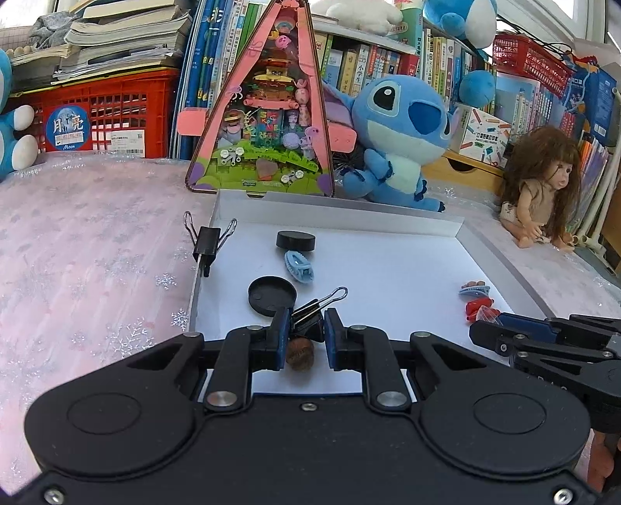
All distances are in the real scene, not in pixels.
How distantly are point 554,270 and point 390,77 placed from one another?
40.3 cm

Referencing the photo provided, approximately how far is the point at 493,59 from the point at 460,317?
2.179ft

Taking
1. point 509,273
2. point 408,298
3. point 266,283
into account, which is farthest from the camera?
point 509,273

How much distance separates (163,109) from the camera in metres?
0.342

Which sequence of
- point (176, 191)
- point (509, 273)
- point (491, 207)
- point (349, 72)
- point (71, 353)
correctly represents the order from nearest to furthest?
1. point (71, 353)
2. point (509, 273)
3. point (176, 191)
4. point (349, 72)
5. point (491, 207)

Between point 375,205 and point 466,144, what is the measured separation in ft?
1.008

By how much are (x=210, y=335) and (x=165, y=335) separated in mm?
31

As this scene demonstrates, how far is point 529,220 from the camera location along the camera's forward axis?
397mm

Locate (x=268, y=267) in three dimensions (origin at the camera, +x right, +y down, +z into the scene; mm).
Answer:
(-32, 18, 233)

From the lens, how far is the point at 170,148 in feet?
1.282

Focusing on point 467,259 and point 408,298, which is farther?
point 467,259

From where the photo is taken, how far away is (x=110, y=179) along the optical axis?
1.005ft

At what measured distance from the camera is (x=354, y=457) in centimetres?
4.3

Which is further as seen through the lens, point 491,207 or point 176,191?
point 491,207

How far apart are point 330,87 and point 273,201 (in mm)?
211

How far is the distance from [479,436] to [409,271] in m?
0.236

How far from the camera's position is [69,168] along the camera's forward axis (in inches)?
12.11

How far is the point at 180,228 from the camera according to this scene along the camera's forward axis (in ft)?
0.830

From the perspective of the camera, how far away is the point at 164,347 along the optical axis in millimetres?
81

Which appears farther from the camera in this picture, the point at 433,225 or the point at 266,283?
the point at 433,225

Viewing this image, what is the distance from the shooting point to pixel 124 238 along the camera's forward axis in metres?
0.223

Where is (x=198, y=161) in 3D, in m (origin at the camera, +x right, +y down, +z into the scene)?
(-0.130, -0.098, 0.315)

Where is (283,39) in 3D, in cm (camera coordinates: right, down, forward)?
(-2.7, -22.1, 25.4)
